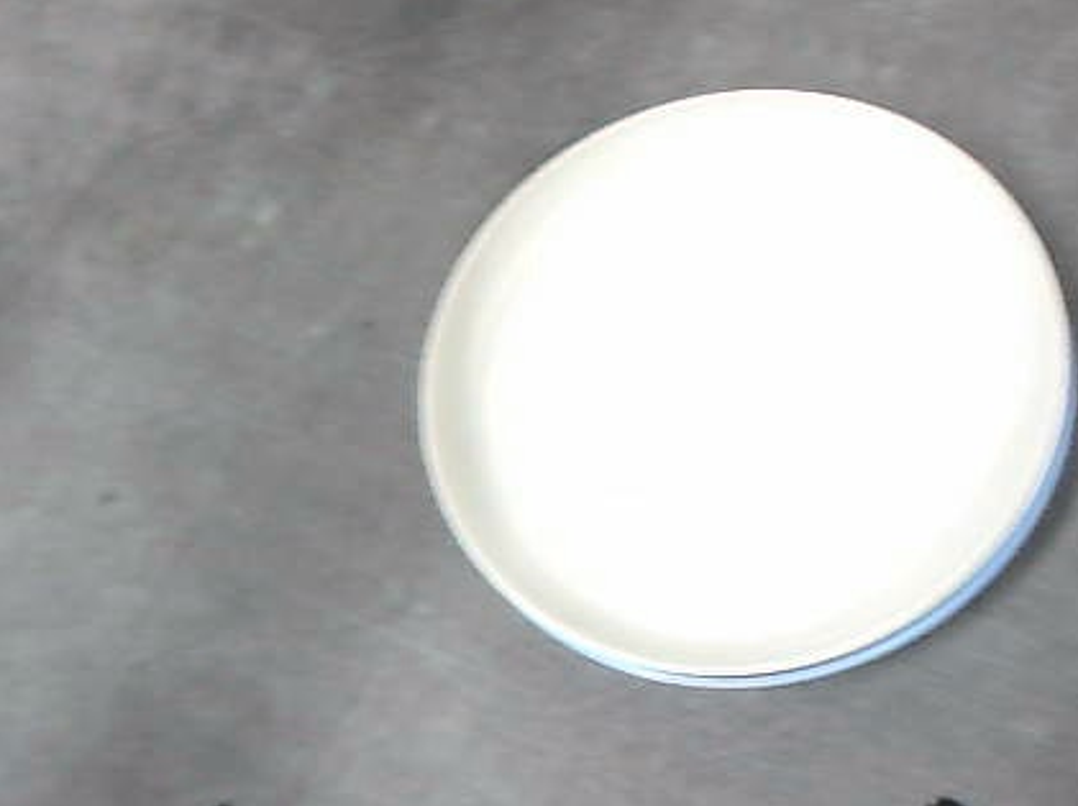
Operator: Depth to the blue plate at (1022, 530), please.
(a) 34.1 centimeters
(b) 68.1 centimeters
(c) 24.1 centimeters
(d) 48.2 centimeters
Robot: a
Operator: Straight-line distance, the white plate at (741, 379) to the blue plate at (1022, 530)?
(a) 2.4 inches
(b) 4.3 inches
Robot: b
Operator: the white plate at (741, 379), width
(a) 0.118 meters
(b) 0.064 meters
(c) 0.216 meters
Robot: c
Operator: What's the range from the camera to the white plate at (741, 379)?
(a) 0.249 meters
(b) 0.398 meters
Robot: b
